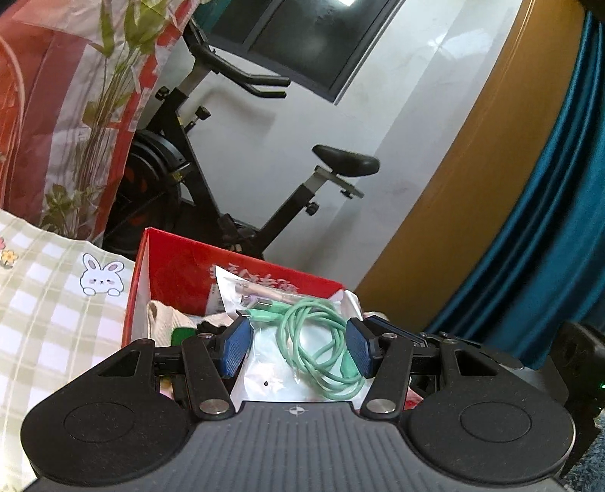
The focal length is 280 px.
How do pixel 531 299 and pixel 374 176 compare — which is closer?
pixel 531 299

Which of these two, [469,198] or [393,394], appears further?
[469,198]

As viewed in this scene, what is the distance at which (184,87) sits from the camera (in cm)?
79.1

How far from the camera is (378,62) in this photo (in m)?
1.037

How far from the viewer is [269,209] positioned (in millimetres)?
1299

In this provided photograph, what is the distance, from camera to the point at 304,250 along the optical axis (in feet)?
4.647

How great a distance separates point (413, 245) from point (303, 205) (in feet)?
1.410

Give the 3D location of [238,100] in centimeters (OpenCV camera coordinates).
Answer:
(-25.9, -67.4, 107.7)

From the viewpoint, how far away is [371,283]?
828mm

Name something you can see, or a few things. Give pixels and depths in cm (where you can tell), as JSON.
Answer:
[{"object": "bunny-print checked sheet", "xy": [57, 302], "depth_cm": 25.9}, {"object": "coiled mint-green charging cable", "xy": [318, 349]}, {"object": "clear plastic bag", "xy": [264, 363]}, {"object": "cream knit cloth", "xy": [163, 313], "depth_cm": 27.1}, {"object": "open red cardboard box", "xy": [182, 265], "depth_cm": 32.8}]

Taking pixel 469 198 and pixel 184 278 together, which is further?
pixel 469 198

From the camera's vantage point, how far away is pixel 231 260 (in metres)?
0.351

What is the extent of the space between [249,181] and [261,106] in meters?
0.345

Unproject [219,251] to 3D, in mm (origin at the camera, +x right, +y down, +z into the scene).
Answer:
(-97, -6, 338)

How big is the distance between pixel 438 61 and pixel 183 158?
1191 millimetres

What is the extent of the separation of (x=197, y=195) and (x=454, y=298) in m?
0.972

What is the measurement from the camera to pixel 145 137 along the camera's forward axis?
2.719ft

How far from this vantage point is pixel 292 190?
50.19 inches
